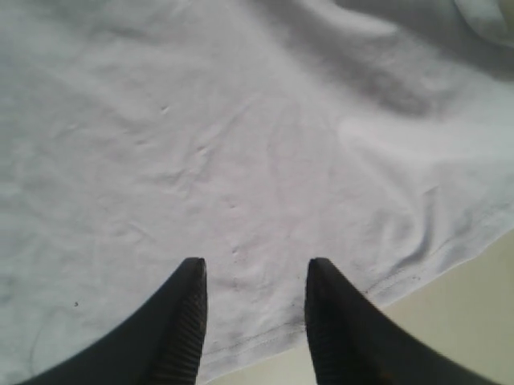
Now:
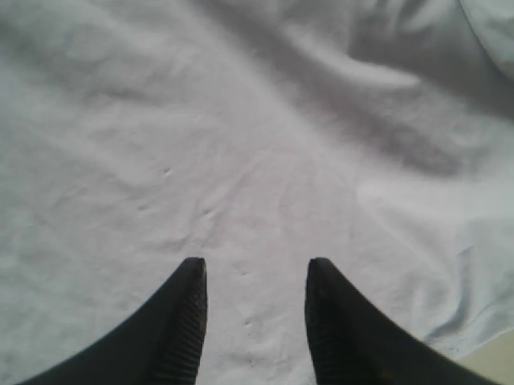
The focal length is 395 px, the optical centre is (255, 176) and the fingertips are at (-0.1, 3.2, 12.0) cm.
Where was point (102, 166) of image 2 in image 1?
[102, 101]
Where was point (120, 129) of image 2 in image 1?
[120, 66]
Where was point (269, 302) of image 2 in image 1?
[254, 232]
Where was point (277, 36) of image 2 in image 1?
out of view
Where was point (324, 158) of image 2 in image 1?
[309, 100]
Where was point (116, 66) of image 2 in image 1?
[119, 6]
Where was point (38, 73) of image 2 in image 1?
[44, 9]
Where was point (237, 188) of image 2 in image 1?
[229, 128]
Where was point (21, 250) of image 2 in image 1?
[23, 179]
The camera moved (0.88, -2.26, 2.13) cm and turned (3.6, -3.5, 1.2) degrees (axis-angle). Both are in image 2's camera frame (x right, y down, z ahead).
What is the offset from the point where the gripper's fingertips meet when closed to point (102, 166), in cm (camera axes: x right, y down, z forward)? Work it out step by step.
Match in image 1: (102, 101)
Lens distortion: small
Without the rotation = (102, 101) rotated by (-3.6, 3.5, -1.2) degrees = (129, 131)
Parallax in y = 131 - 166 = -35 px
Pixels from centre = 131 - 176 = -45 px
Depth = (focal length · move down - pixels from centre · move ahead) / parallax = (395 · (-2.26) - (-45) · 2.13) / (-35) = (-892.7 - (-95.85)) / (-35) = -796.85 / (-35) = 22.8 cm
Right of the camera = (x - centre x) · depth / focal length = (102 - 255) · 22.8 / 395 = -8.8 cm
Down from the camera = (y - centre y) · depth / focal length = (166 - 176) · 22.8 / 395 = -0.6 cm
Offset = (right, down, depth) - fingertips = (-8.8, -0.6, 22.8) - (-0.1, 3.2, 12.0) = (-8.7, -3.8, 10.8) cm
Between the fingers? no
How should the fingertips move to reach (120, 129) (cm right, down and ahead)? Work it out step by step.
Match in image 1: (120, 66)
Lens distortion: small
Without the rotation = (120, 66) rotated by (-3.6, 3.5, -1.2) degrees = (146, 97)
Parallax in y = 97 - 129 = -32 px
Pixels from centre = 97 - 176 = -79 px
Depth = (focal length · move down - pixels from centre · move ahead) / parallax = (395 · (-2.26) - (-79) · 2.13) / (-32) = (-892.7 - (-168.27)) / (-32) = -724.43 / (-32) = 22.6 cm
Right of the camera = (x - centre x) · depth / focal length = (120 - 255) · 22.6 / 395 = -7.7 cm
Down from the camera = (y - centre y) · depth / focal length = (129 - 176) · 22.6 / 395 = -2.7 cm
Offset = (right, down, depth) - fingertips = (-7.7, -2.7, 22.6) - (-0.1, 3.2, 12.0) = (-7.6, -5.9, 10.6) cm
Between the fingers? no
